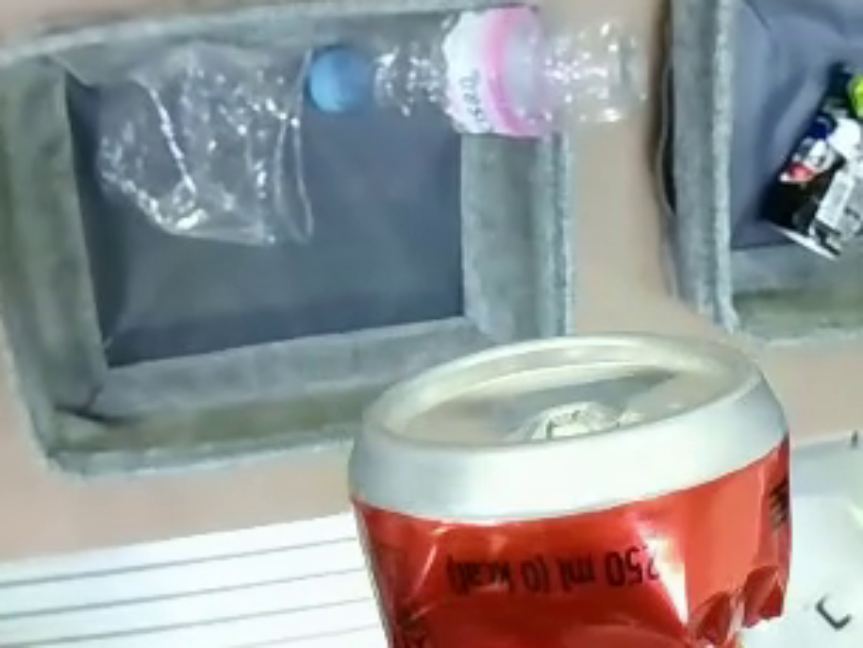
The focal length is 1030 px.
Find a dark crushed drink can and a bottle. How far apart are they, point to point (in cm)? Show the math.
Dark crushed drink can: pixel (838, 168), depth ~ 58.3 cm
Bottle: pixel (505, 74), depth ~ 43.9 cm
Gap in the image plane ~ 19.3 cm
Depth gap = 58.3 - 43.9 = 14.4 cm
Straight-line distance = sqrt(gap in the image plane**2 + depth gap**2) = sqrt(19.3**2 + 14.4**2) = 24.1 cm
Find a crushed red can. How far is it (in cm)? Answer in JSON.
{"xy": [572, 502], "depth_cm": 10.4}
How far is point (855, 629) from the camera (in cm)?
73.0
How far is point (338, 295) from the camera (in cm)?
56.6
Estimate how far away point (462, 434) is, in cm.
11.3
